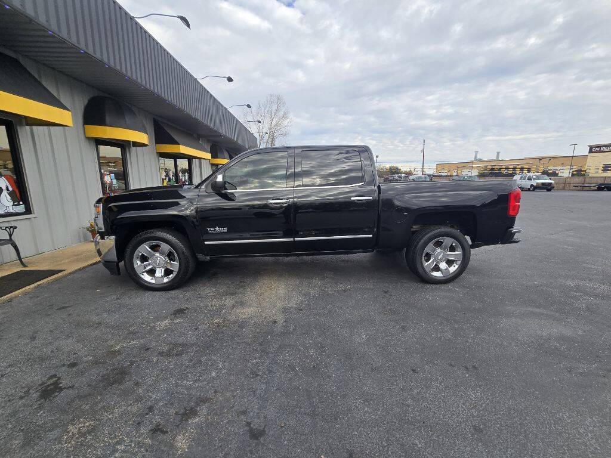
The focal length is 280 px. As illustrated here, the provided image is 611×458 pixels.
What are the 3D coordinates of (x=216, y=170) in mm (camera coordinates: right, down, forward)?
(-1316, -858, 4168)

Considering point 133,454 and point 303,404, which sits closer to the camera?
point 133,454

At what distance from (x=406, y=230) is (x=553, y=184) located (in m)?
37.5

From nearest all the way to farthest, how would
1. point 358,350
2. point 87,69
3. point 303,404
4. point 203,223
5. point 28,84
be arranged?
point 303,404, point 358,350, point 203,223, point 28,84, point 87,69

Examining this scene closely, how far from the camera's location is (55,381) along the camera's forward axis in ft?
7.63

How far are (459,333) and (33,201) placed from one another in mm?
8161

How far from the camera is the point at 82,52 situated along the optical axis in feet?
17.6

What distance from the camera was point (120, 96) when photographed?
26.8 feet

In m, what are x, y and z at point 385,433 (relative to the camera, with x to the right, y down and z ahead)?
(0.51, 1.32, 1.82)

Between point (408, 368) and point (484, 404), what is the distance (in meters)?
0.57

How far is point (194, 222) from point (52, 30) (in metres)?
4.06

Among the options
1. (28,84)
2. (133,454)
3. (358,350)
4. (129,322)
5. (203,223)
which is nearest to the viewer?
(133,454)

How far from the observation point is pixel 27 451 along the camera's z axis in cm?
172

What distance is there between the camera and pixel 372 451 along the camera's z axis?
1.71m

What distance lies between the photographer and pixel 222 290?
414 centimetres

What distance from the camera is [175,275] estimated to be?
411 cm

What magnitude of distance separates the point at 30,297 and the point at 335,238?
4411mm

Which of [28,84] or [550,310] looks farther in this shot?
[28,84]

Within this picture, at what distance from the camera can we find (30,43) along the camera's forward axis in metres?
5.04

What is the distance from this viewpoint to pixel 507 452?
1.68 metres

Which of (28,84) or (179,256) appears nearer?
(179,256)

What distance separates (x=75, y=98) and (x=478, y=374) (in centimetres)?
942

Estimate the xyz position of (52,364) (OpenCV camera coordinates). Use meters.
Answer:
(-2.29, 1.22, 2.56)
